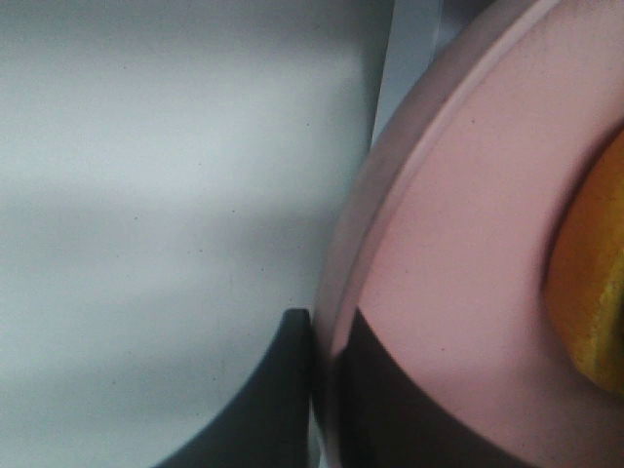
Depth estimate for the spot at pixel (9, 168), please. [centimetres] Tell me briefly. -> Seen from the camera, the spot at pixel (9, 168) lies at a depth of 16.4 centimetres.
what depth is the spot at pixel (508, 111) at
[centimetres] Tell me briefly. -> Measured from the camera, the spot at pixel (508, 111) is 11.5 centimetres away.
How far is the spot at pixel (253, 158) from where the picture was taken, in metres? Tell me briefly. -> The spot at pixel (253, 158) lies at roughly 0.214 metres from the camera.
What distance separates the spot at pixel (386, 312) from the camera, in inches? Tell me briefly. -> The spot at pixel (386, 312) lies at roughly 4.7 inches from the camera.
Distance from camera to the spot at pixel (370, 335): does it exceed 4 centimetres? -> Yep
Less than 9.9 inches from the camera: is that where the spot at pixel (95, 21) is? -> Yep
